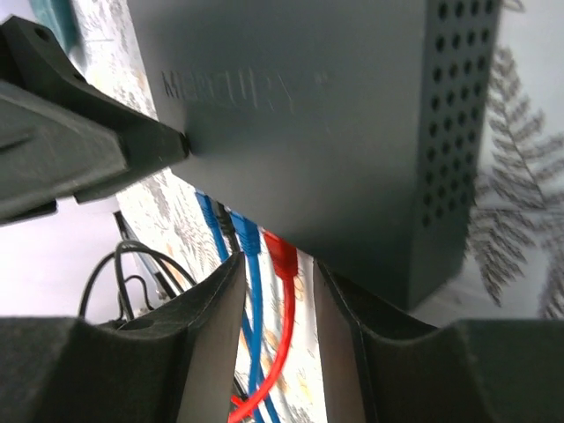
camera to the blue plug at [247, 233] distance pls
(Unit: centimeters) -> About 16.7 centimeters.
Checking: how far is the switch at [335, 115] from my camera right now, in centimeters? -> About 7.9 centimeters.
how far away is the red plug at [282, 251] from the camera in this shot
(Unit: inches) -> About 5.8 inches.
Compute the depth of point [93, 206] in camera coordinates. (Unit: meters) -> About 0.665 meters.
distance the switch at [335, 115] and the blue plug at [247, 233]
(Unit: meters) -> About 0.098 meters.
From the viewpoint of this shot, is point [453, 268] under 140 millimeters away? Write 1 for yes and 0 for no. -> 1
